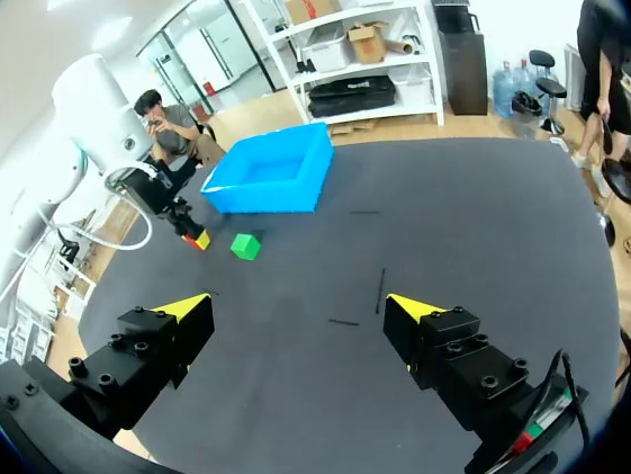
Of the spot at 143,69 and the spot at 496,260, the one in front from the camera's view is the spot at 496,260.
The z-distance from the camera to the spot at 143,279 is 0.447 m.
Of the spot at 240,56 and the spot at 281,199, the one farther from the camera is the spot at 240,56.
